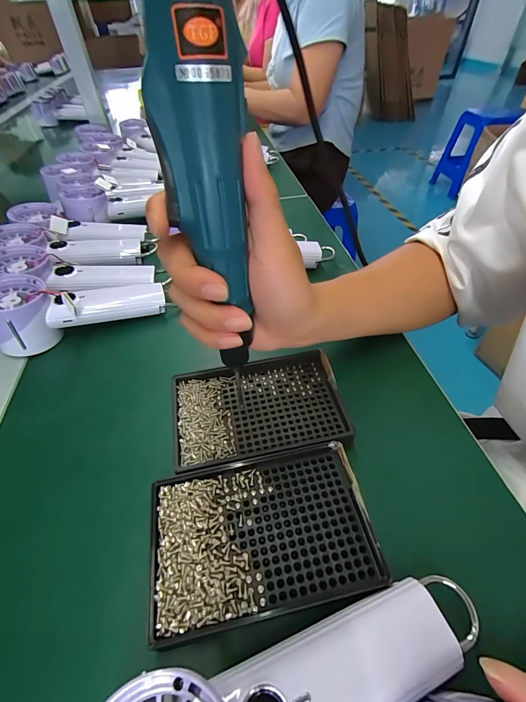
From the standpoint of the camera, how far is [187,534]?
20.5 cm

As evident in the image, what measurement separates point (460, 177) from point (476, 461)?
250.4 cm

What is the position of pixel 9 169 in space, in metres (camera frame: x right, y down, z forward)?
(-1.283, -0.917, 1.616)

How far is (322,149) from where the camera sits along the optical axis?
973 millimetres

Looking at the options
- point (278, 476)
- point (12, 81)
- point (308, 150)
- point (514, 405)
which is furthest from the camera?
point (12, 81)

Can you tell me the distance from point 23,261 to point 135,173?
0.350 metres

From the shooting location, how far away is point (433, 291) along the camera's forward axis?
304mm

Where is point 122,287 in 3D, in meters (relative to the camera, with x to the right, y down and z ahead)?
(-0.165, -0.075, 0.374)

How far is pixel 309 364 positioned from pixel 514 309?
20.9cm

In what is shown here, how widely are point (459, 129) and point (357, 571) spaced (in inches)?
107.69

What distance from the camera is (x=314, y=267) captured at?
0.426m

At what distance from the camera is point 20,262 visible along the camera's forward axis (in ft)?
1.223

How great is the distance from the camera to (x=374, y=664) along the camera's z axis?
151mm

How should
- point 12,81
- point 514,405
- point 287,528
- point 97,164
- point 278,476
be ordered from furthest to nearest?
point 12,81, point 97,164, point 514,405, point 278,476, point 287,528

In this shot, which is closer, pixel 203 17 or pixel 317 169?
pixel 203 17

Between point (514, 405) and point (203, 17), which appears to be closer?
point (203, 17)

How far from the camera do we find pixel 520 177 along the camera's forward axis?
0.771 ft

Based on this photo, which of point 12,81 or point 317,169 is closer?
point 317,169

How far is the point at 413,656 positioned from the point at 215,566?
0.110 meters

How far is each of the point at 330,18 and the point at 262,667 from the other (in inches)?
43.62

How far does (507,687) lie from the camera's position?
0.131 m

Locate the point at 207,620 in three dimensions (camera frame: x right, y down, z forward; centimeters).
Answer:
(-3.0, 14.7, 17.4)

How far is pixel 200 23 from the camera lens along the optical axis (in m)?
0.124
